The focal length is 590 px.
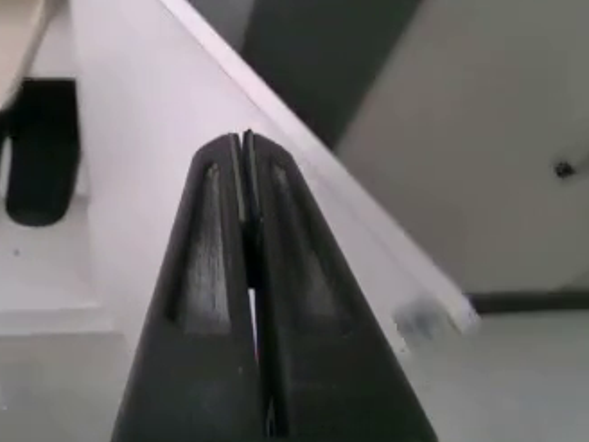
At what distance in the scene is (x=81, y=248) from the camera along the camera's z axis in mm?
953

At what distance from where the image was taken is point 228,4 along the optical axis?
82.1 centimetres

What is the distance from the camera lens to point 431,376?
1236 millimetres

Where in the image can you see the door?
(166, 61)

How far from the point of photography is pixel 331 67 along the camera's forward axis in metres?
0.58

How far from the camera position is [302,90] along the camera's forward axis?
0.66 metres

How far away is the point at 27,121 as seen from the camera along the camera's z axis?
669 millimetres

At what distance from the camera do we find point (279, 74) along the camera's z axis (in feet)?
2.38

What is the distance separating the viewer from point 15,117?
26.13 inches
